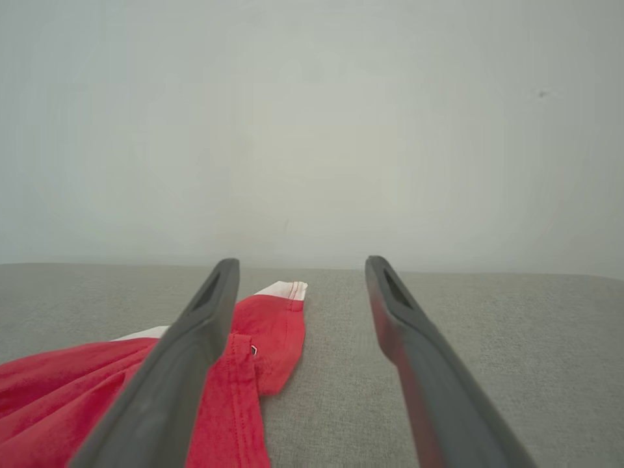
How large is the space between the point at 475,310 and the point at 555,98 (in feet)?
1.014

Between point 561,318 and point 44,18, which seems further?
point 44,18

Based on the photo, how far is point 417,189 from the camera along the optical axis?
49.0cm

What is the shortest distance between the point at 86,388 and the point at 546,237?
1.935 ft

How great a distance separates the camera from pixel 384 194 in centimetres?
50.3

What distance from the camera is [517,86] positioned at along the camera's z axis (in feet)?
1.368

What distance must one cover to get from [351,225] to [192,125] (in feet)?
0.996

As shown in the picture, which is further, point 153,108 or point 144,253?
point 144,253

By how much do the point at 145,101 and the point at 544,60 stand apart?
1.873 ft

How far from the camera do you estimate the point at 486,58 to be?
41.4 cm

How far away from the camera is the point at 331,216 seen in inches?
21.03

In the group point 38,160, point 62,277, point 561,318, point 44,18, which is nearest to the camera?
point 561,318

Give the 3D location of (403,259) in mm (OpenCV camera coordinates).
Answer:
(156, 44, 537)

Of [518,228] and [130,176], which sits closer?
[518,228]

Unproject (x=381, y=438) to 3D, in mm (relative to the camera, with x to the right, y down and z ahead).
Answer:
(46, 134, 197)

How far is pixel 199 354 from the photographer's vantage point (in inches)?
3.05

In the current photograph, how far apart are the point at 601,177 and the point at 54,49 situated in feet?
2.796

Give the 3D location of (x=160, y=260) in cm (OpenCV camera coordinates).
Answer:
(-30.1, 5.4, 63.6)

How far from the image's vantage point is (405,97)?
44.9 centimetres

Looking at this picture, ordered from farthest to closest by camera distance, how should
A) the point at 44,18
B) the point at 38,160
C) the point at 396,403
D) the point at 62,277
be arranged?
the point at 38,160 > the point at 44,18 > the point at 62,277 > the point at 396,403

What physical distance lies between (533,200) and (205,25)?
1.752 ft

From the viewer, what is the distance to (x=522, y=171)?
451 millimetres

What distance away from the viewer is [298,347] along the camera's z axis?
0.880ft
